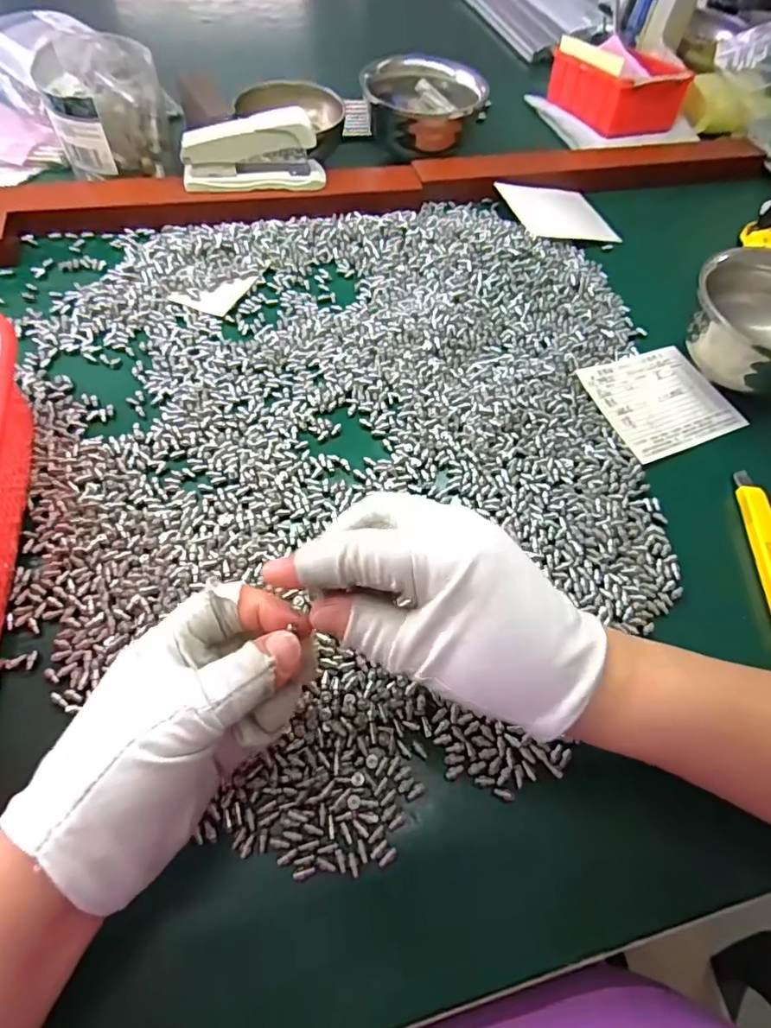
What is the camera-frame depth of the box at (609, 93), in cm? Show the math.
Edge pixels: (548, 88), (685, 98)
Real span across the line of sight ≈ 15.7 cm
Span in the image = √((685 − 548)² + (98 − 88)²) = 137 px
Focal length ≈ 510 px
Distance from the camera = focal length × real span / span in the image = 510 × 15.7 / 137 = 58.4 cm
